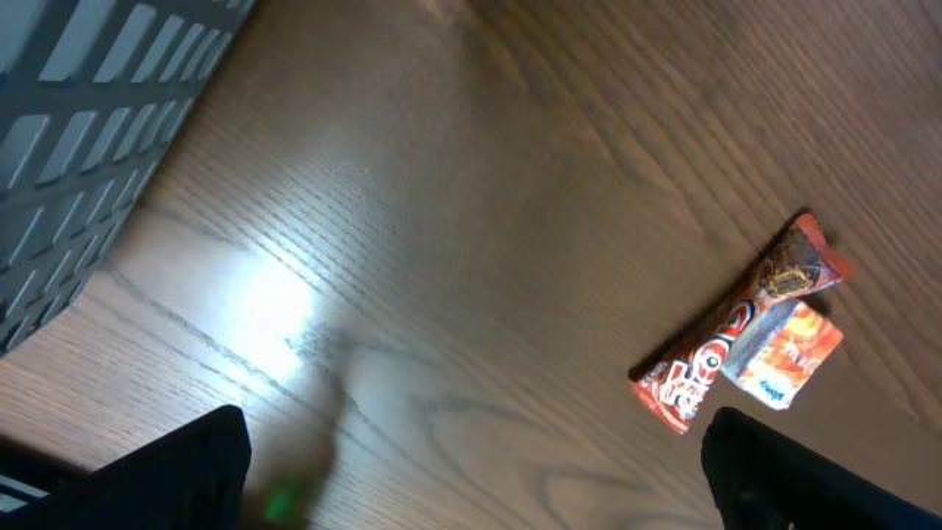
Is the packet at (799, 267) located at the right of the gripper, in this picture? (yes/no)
yes
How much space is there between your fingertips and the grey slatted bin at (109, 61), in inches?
6.3
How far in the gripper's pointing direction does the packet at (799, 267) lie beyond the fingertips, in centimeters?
21.9
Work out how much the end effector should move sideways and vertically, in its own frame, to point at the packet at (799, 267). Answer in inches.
right: 8.7; down: 2.8
